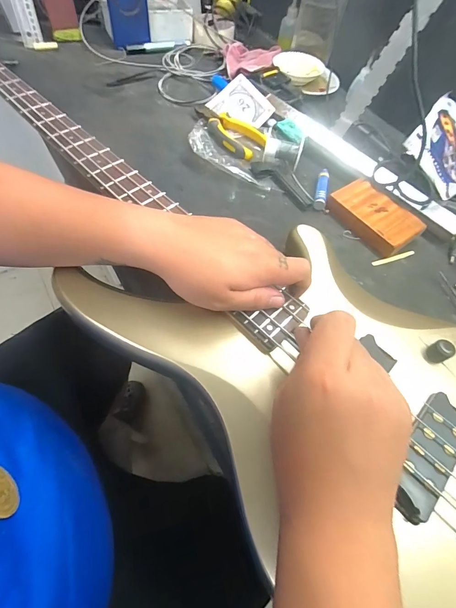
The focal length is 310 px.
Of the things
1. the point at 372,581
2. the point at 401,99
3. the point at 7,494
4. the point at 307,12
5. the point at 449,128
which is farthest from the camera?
the point at 307,12

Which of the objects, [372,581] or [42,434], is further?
[42,434]

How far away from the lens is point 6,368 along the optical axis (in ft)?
1.652

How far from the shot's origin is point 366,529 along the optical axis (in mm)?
176

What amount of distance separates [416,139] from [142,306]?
451mm

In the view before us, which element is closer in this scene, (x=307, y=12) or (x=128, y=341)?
(x=128, y=341)

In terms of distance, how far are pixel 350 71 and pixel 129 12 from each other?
1.508 ft

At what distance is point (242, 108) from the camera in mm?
556

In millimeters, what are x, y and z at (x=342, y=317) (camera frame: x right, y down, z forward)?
(75, 9, 205)

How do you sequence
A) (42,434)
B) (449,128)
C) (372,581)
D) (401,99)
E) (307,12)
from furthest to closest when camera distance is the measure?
(307,12) > (401,99) > (449,128) > (42,434) > (372,581)

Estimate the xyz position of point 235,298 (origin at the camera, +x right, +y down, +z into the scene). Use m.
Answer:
(0.006, -0.005, 0.276)

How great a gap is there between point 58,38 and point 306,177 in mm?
582

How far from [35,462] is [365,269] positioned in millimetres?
432

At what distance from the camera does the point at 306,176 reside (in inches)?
20.13

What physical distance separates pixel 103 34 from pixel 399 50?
60.5cm

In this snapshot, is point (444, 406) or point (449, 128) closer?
point (444, 406)

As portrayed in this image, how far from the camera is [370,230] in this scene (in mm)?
433

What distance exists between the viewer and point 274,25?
2.545 feet

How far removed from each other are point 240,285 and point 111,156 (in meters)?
0.269

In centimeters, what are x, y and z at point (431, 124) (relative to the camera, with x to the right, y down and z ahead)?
(29.8, -26.3, 45.6)

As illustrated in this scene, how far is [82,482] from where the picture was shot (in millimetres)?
326

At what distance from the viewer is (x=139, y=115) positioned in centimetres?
54.7

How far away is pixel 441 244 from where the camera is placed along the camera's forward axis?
1.472ft
